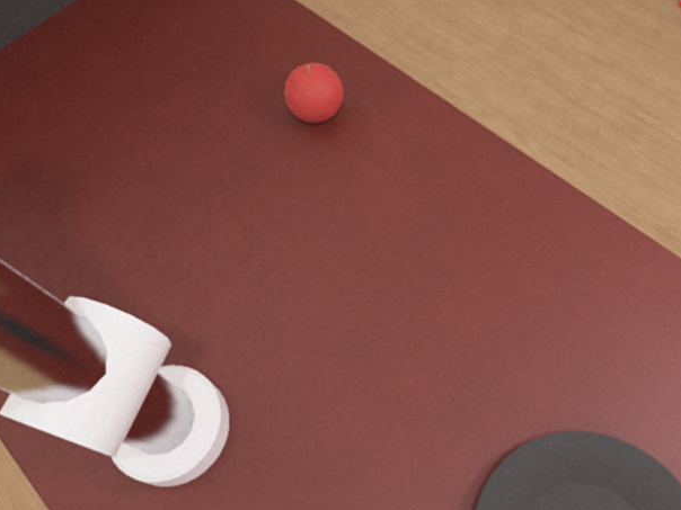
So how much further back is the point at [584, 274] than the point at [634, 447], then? Seen from the camera, the point at [584, 274] lies further off than the point at [634, 447] by about 3.8 inches.
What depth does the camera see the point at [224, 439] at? From the viewpoint of this photo, the point at [224, 439] is 22.0 inches away.
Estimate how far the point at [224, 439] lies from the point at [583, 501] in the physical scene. A string stretched from the point at [583, 501] to the point at [224, 439] would measure 12.3 inches.
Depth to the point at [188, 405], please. The image puts the point at [188, 405] at a depth of 21.1 inches.
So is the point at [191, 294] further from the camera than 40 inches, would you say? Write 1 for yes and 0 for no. 0
